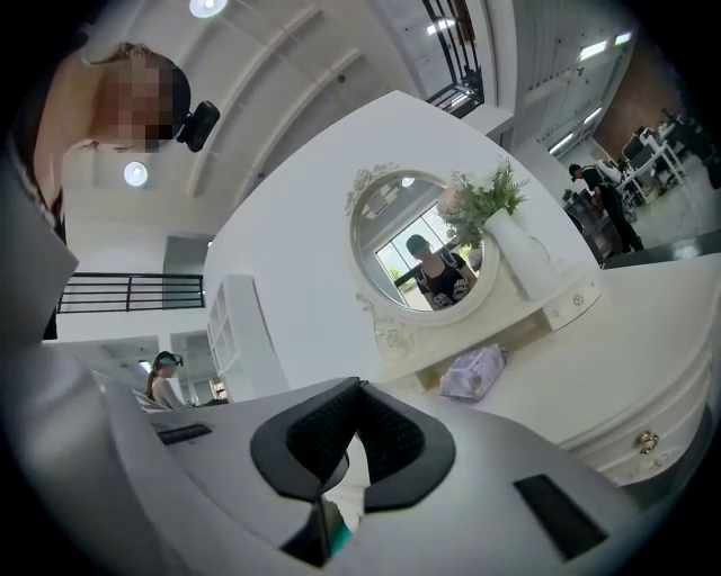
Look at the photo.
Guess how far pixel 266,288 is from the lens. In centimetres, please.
114.4 cm

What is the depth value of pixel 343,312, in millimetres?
744 mm

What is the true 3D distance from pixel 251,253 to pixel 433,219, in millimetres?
1417 mm

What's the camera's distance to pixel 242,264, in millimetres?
1416 mm

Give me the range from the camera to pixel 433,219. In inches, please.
21.8 in

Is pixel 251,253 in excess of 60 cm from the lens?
yes

